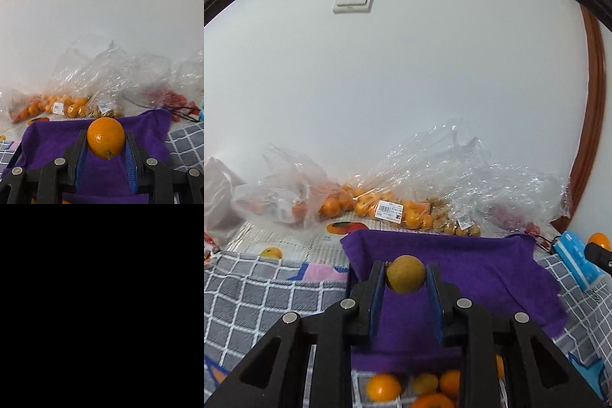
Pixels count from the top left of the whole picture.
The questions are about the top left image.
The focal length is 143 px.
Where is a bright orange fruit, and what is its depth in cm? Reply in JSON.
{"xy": [105, 137], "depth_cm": 10.1}
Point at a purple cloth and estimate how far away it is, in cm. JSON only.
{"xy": [48, 144], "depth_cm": 34.2}
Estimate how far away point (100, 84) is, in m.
0.418
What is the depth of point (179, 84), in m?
0.402
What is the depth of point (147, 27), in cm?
40.3
